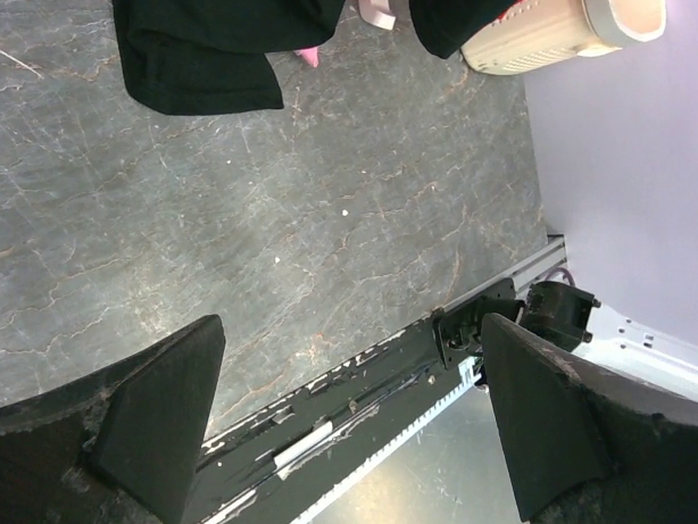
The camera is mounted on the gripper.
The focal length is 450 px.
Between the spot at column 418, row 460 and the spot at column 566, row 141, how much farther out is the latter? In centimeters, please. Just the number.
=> 23.1
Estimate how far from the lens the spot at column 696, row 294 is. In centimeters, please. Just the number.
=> 70.6
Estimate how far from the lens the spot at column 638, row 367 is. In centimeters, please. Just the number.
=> 49.0
